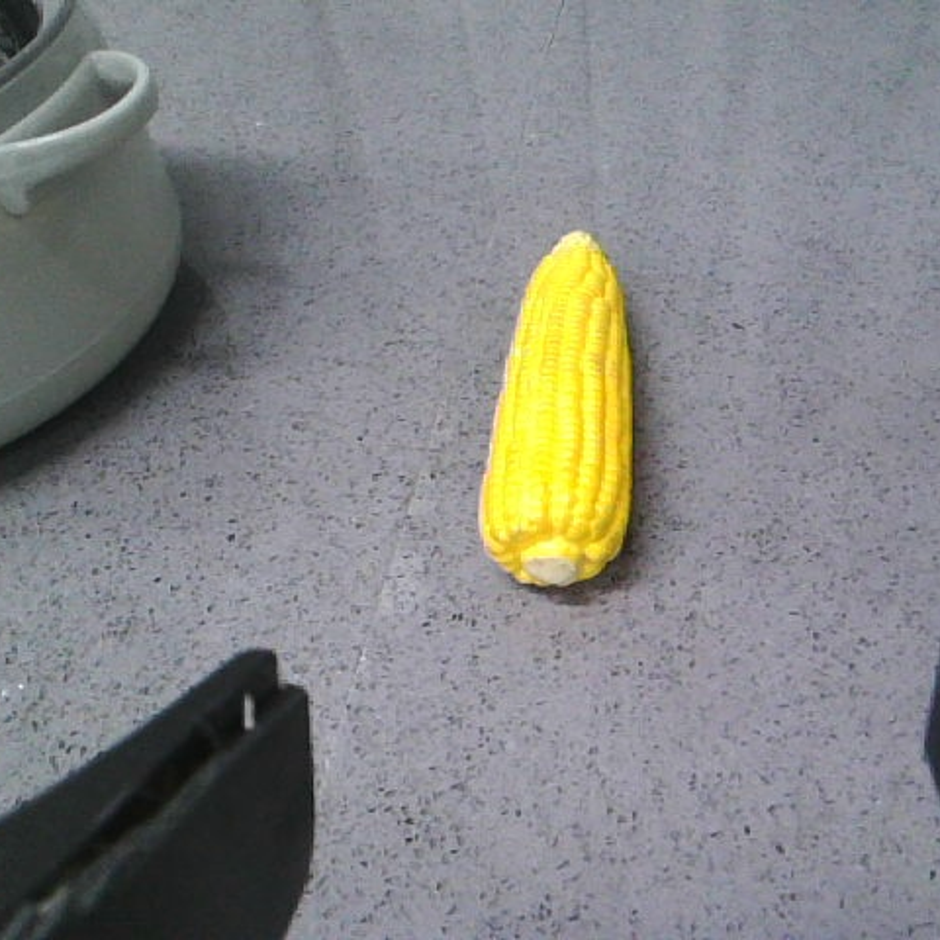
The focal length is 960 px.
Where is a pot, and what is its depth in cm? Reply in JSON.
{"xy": [77, 206], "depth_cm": 35.2}
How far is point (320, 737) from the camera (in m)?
0.30
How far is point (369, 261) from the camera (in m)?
0.47
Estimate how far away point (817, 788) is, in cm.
28.8
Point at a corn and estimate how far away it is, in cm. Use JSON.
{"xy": [555, 498], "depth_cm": 31.1}
